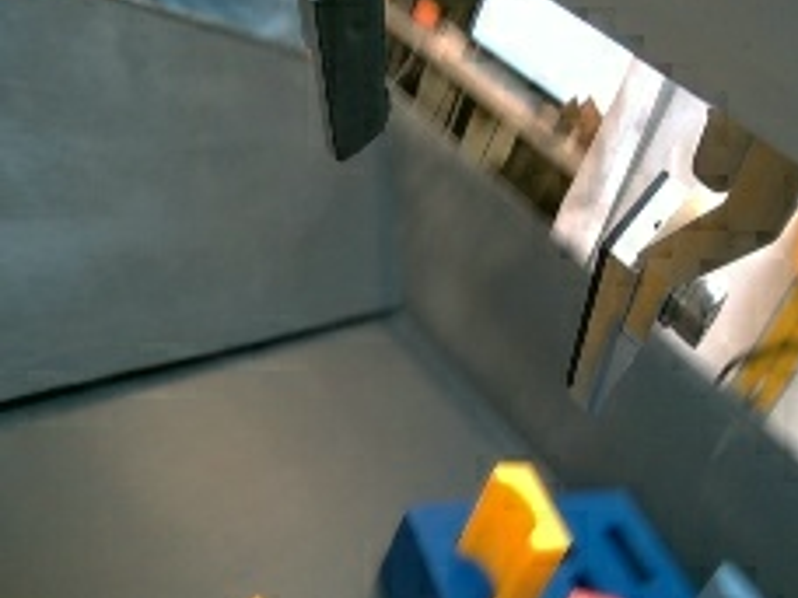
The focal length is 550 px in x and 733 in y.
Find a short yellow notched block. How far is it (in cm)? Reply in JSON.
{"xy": [516, 529], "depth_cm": 32.6}
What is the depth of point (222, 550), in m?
0.33
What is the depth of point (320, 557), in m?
0.35
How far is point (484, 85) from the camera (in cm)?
182.6
